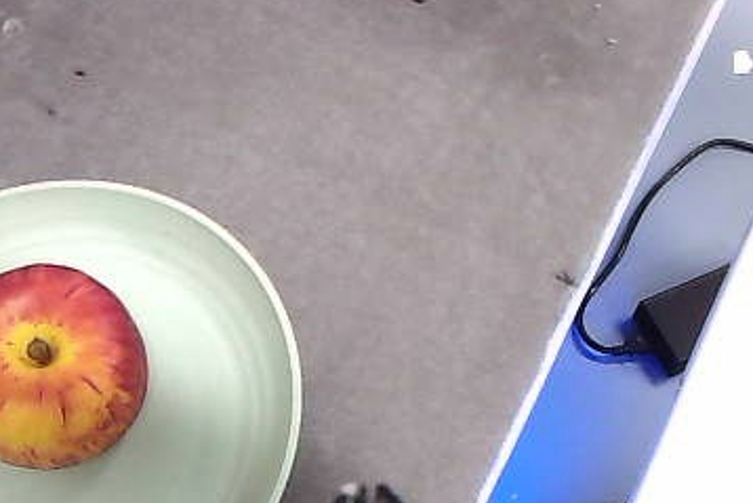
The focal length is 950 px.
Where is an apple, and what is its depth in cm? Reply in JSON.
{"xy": [41, 350], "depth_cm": 34.6}
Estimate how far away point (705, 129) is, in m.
1.215
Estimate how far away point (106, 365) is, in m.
0.354
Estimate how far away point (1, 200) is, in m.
0.409
